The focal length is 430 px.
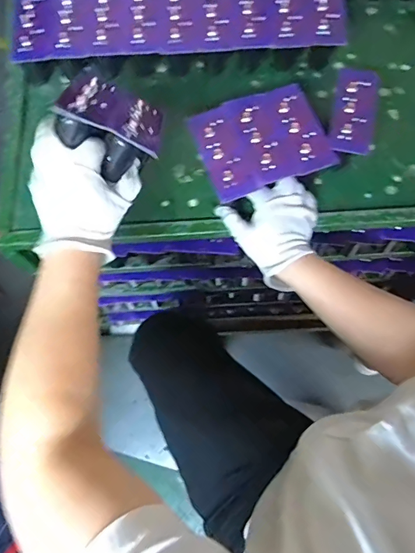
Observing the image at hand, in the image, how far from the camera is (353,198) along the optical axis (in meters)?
0.606

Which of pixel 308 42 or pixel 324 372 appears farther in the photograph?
pixel 324 372

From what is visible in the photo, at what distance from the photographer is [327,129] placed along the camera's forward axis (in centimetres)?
57.8

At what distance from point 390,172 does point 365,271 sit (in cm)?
20.9

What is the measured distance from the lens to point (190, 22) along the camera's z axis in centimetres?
63.2

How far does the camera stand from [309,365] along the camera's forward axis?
1122mm

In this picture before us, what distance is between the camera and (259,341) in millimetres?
1151

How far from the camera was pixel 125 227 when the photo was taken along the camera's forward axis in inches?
22.66

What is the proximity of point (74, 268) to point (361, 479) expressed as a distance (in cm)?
29.1

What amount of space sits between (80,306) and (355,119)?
1.427ft

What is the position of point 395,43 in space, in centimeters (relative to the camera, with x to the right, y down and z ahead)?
(30.5, -37.8, 70.0)

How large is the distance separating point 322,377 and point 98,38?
35.63 inches

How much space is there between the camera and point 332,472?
0.291 metres

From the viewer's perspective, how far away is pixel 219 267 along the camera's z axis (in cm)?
70.5

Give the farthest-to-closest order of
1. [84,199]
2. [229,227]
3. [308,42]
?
[308,42] → [229,227] → [84,199]

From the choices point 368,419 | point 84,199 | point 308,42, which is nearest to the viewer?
point 368,419

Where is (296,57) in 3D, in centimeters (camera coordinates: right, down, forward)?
(13.3, -32.8, 64.7)

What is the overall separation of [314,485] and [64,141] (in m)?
0.370

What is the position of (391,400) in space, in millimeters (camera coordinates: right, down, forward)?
(150, 101, 352)

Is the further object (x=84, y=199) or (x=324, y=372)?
(x=324, y=372)

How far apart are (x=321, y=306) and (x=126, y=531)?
337 mm

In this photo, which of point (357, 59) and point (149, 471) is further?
point (149, 471)

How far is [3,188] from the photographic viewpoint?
596 millimetres
